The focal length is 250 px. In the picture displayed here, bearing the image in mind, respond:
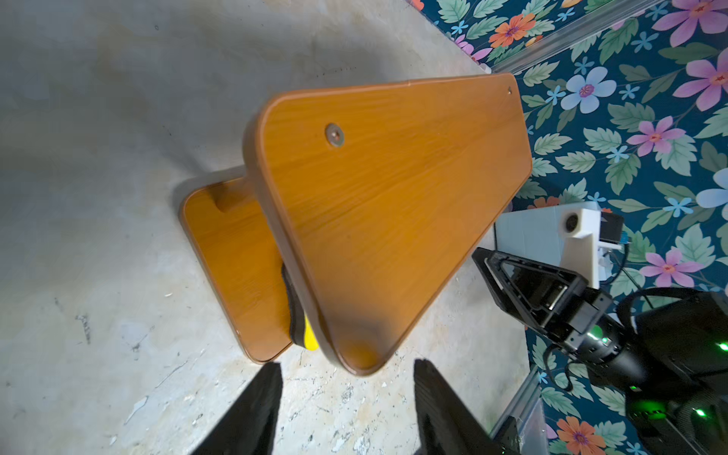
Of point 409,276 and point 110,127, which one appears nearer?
point 409,276

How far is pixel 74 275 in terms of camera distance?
0.146 m

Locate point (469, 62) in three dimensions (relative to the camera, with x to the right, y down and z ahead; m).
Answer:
(0.267, -0.355, 0.576)

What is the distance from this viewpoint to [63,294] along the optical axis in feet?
0.469

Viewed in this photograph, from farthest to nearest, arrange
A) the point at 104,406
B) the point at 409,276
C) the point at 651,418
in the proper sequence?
the point at 651,418
the point at 104,406
the point at 409,276

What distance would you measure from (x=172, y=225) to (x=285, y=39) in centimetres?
20.4

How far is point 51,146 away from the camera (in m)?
0.145

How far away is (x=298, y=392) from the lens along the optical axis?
22.9cm

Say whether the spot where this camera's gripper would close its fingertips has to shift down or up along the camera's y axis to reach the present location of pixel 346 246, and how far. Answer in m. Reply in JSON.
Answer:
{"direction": "up", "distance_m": 0.045}

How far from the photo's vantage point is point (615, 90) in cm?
55.2

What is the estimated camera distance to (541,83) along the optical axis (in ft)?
2.098

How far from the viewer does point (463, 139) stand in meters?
0.167

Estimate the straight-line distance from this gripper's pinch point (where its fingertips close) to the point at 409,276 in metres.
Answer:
0.044

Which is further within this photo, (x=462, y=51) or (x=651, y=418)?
(x=462, y=51)

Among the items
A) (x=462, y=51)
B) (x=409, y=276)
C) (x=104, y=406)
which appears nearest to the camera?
(x=409, y=276)

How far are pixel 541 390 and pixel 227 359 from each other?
831 millimetres

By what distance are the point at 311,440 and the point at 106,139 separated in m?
0.272

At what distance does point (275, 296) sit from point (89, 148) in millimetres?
151

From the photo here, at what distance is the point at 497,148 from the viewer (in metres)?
0.209

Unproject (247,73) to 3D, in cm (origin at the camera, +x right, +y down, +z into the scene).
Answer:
(-9.4, -13.0, 22.7)

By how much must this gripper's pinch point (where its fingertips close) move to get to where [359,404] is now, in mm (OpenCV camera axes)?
(8, 125, 177)

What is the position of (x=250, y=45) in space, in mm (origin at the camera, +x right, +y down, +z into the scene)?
(-93, -157, 232)

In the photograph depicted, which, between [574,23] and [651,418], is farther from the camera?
[574,23]

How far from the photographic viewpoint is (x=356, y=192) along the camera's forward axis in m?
0.097

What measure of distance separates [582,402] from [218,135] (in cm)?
91.6

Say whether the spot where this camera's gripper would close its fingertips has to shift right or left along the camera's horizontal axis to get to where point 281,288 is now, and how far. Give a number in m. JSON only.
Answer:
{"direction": "left", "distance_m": 0.061}
